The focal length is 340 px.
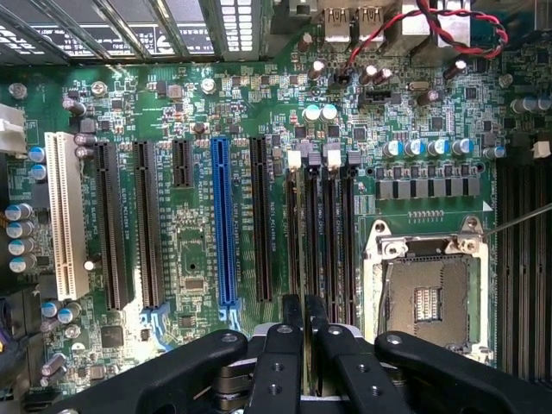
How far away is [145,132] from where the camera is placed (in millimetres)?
186

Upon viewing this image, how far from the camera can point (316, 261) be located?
193 millimetres

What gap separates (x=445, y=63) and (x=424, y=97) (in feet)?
0.075

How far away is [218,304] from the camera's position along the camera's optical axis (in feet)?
0.622

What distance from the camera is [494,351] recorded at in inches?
8.11

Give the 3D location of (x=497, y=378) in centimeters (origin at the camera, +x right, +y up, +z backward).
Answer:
(5.4, -4.1, -8.1)

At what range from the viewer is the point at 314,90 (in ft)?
0.624

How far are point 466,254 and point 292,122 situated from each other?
0.128 meters

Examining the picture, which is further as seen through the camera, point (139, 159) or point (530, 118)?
point (530, 118)

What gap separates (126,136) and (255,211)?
82mm

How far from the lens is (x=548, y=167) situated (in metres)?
0.197

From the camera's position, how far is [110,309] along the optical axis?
180 millimetres

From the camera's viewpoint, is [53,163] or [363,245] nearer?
[53,163]

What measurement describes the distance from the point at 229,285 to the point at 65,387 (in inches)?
4.40

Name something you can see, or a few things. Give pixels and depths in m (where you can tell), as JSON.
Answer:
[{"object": "ram", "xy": [309, 339]}, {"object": "empty silver processor socket", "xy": [426, 289], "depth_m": 0.200}]

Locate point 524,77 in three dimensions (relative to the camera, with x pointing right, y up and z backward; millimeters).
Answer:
(147, 79, -198)

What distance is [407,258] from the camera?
19.7 cm
